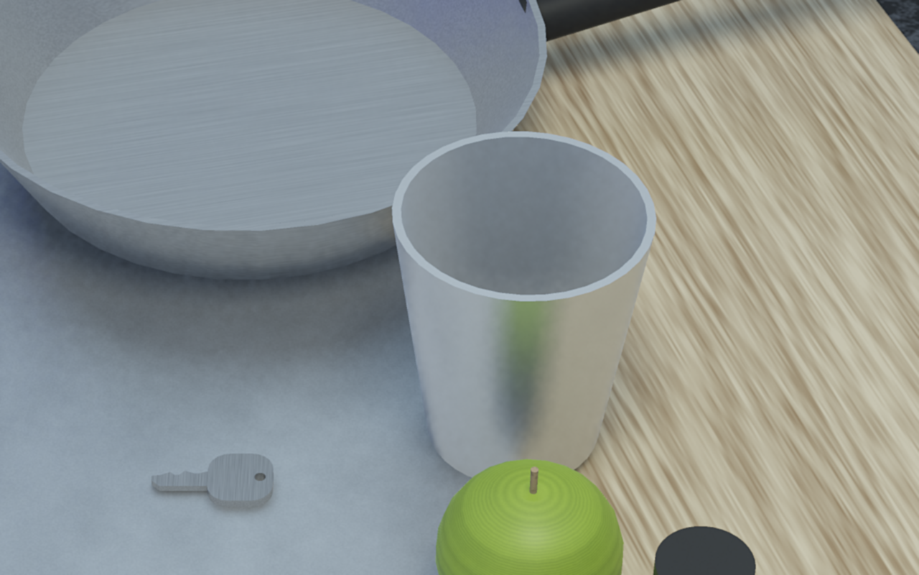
From where this photo was taken, how far away is the cup at (523, 244)?
Answer: Roughly 0.946 m.
which one is more distant the spot at (92, 77) or the key at (226, 480)
Answer: The spot at (92, 77).
What's the as-the-crow-flies distance from the cup at (523, 244) to the key at (226, 480)?
Answer: Roughly 0.135 m.
Estimate, in the real 3D scene, the distance from the spot at (281, 437) to the spot at (436, 344).
Answer: Roughly 0.087 m.
How far off is the spot at (436, 344) from whoever took this picture?
Answer: Roughly 0.893 m.
Depth ordering question: the spot at (364, 56) in front of the spot at (281, 437) relative to the camera?
Answer: No.
